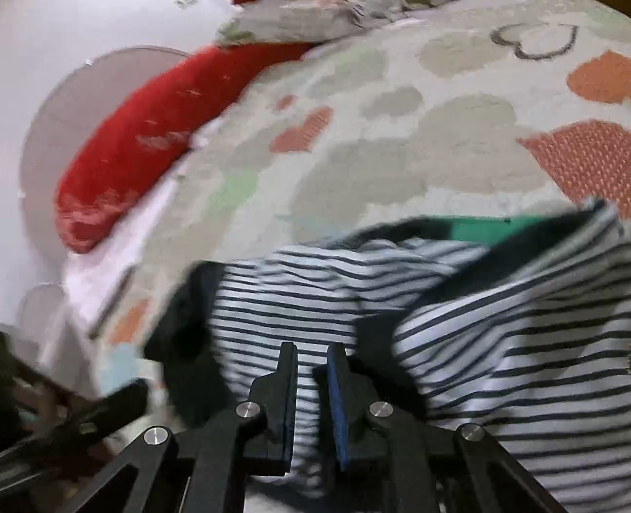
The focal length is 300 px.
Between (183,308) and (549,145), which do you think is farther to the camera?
(183,308)

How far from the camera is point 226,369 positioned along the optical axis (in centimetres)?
16.6

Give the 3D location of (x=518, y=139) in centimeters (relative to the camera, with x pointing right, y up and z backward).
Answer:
(13.6, 8.0, -15.6)

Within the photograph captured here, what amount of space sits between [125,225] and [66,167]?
0.921 m

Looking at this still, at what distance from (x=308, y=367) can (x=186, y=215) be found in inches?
13.52

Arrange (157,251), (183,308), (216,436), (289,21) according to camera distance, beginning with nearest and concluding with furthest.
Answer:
(216,436) < (183,308) < (157,251) < (289,21)

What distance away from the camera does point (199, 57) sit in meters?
0.596

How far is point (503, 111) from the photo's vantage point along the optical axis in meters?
0.175

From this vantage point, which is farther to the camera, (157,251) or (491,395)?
(157,251)

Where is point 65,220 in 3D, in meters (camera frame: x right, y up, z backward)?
(-0.757, 0.122, -0.673)

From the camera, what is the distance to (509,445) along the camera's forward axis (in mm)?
80

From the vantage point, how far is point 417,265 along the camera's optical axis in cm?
12.3

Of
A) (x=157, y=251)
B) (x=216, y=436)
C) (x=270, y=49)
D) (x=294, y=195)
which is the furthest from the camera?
(x=270, y=49)

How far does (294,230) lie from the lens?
232 millimetres

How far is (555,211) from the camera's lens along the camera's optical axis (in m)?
0.119

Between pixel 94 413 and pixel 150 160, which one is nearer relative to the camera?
pixel 94 413

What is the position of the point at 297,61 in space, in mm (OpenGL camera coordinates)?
(-38, 442, -571)

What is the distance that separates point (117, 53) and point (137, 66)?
172mm

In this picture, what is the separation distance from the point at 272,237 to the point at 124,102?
2.585ft

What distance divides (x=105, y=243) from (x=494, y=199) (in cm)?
96.2

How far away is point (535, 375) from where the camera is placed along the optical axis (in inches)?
3.36

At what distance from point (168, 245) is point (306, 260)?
0.298 meters

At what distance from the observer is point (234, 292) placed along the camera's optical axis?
18.2cm
